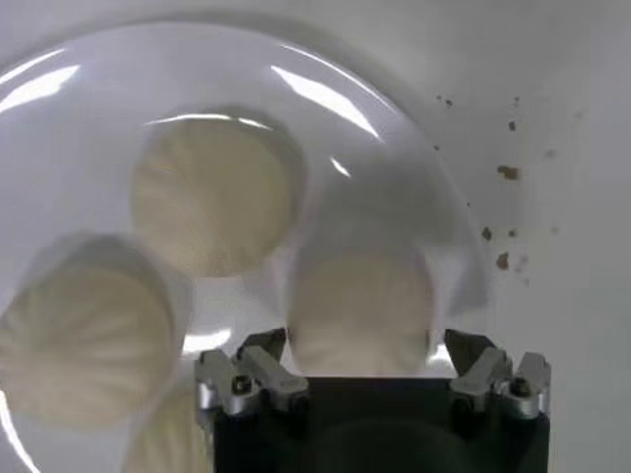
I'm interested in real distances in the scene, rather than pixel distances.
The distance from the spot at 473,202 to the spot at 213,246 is 16 cm.
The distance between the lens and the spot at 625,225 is 27 cm.
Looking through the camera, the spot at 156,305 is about 23 cm away.
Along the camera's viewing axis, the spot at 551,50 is 26 cm out.
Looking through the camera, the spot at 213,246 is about 23 cm away.
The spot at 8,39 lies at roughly 24 cm from the camera.
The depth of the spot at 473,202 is 26 cm.
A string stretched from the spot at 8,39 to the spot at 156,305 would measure 17 cm.
